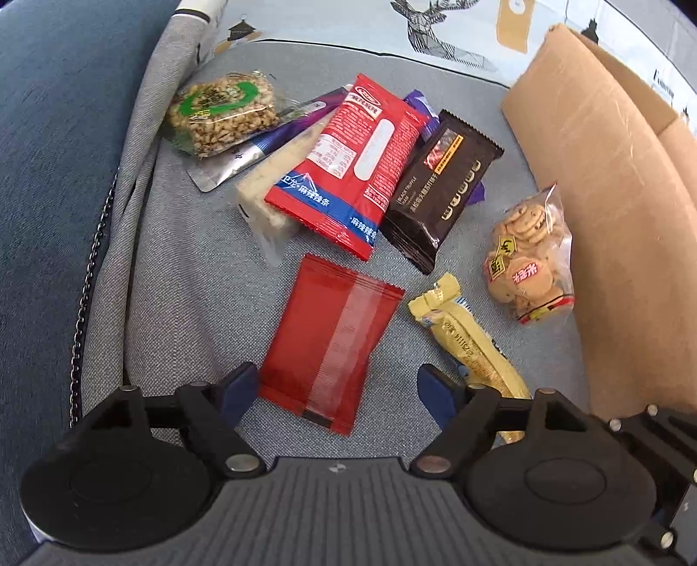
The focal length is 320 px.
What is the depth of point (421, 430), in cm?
16.4
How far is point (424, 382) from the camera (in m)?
0.131
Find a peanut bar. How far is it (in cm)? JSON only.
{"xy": [222, 113], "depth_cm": 17.8}
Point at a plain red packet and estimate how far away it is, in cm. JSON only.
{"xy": [331, 340], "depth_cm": 15.7}
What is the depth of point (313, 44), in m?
0.260
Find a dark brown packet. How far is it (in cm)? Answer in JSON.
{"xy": [440, 192], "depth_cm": 19.6}
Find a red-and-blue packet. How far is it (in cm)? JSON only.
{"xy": [349, 174], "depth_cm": 17.5}
